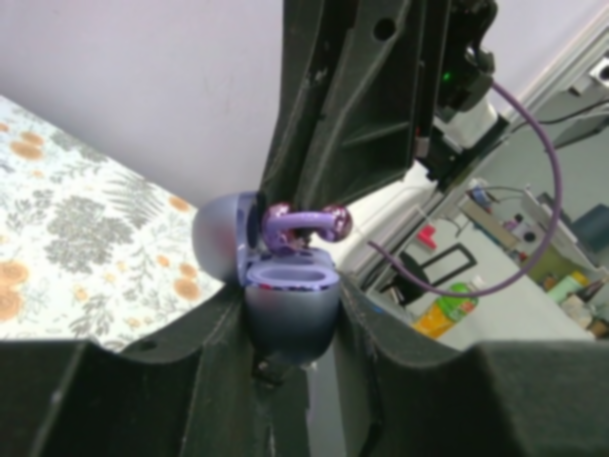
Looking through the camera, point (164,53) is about 62.0 centimetres away.
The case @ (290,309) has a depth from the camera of 9.6 centimetres.
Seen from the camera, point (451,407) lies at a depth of 4.2 centimetres.
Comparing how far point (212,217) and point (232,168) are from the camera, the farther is point (232,168).
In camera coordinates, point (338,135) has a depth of 13.0 centimetres.
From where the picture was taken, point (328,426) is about 49.2 centimetres away.
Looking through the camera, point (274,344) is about 10.0 centimetres away.
